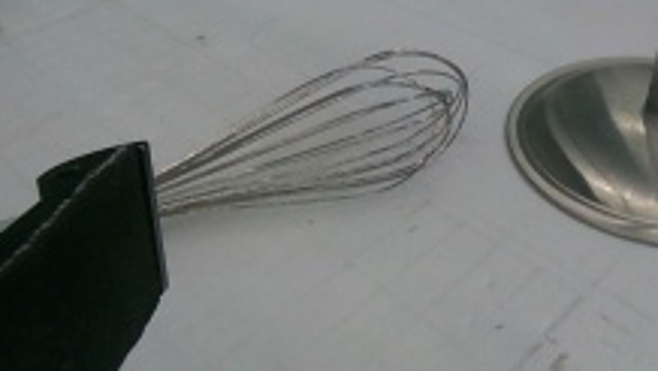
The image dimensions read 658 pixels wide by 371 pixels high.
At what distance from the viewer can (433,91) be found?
0.346 metres

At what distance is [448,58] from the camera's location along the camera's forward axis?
0.374 meters

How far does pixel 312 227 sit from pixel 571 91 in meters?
0.152

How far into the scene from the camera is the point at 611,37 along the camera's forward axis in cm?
37.1

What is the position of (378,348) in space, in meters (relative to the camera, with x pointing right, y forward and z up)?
(0.018, 0.232, -0.056)

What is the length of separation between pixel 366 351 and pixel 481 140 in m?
0.128

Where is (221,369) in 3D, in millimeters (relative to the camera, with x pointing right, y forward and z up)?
(-36, 234, -62)

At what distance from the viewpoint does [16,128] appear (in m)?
0.370

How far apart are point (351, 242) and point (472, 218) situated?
51mm

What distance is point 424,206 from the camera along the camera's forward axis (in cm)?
28.3

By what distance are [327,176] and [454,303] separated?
3.66 inches

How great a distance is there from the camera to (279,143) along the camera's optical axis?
330mm

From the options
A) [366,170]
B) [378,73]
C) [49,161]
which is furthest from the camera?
[378,73]

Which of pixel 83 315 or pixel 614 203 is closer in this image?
pixel 83 315

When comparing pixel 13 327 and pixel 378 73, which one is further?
pixel 378 73

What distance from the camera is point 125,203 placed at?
3.35 inches

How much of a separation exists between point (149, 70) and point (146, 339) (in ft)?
0.662

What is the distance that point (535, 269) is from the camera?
0.812 feet

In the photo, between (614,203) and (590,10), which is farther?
(590,10)

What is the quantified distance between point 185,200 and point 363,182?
0.079 metres

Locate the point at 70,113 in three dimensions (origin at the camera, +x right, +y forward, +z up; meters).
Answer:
(-0.140, 0.374, 0.040)

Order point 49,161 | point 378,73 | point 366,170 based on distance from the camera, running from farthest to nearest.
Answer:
point 378,73 > point 49,161 > point 366,170

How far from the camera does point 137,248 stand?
0.088 meters
